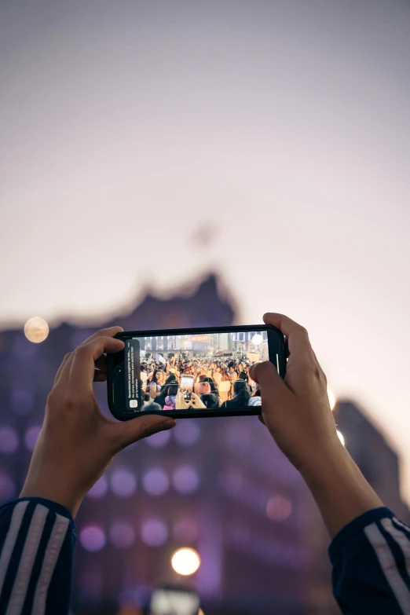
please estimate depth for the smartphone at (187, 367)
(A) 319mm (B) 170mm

A

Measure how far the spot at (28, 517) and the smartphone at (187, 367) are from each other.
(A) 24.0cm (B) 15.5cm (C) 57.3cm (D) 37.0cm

B

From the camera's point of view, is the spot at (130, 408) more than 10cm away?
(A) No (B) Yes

B

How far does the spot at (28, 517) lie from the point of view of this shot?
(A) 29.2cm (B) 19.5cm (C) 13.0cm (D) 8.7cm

B

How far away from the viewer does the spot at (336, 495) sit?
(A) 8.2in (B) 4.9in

A

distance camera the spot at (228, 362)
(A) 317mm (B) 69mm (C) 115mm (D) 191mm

A

